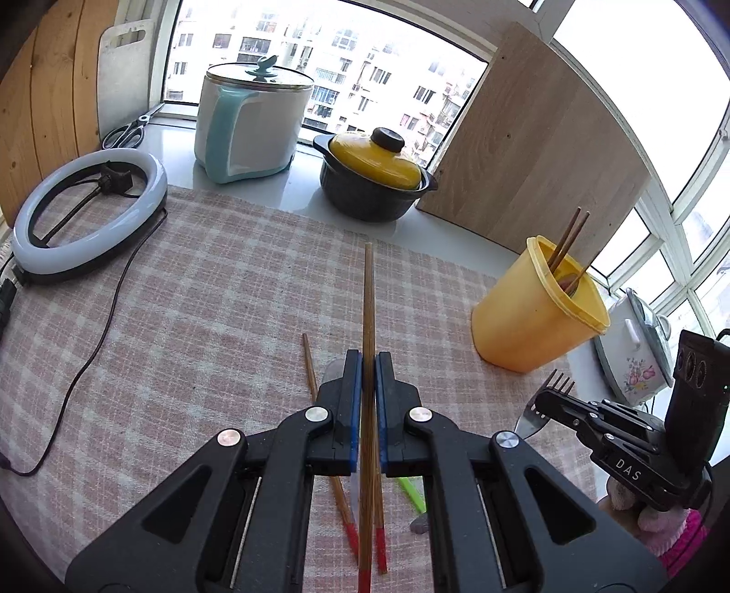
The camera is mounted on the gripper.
please estimate depth for the spot at (190,283) 23.9 centimeters
What is the Euclidean distance between the spot at (427,454) and the spot at (285,387)? 18.0 centimeters
From where the camera stands, is the spot at (204,403) or the spot at (285,387) closer? the spot at (204,403)
So how far away from us is the spot at (407,494) in this picture? 19.5 centimeters
If you measured straight from the spot at (204,403) to the spot at (247,354) with a ruler, what would you get? 5.9 centimeters
